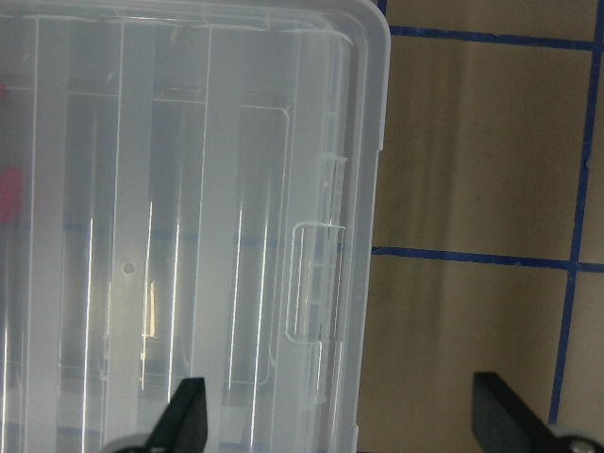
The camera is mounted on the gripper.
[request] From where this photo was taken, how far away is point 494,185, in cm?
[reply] 48.1 centimeters
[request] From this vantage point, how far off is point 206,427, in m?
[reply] 0.148 meters
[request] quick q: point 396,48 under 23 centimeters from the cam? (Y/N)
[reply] N
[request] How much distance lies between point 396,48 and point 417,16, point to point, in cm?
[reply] 4.0 centimeters
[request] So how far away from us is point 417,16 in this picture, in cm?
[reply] 46.9 centimeters
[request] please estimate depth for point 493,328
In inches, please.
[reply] 19.4 inches
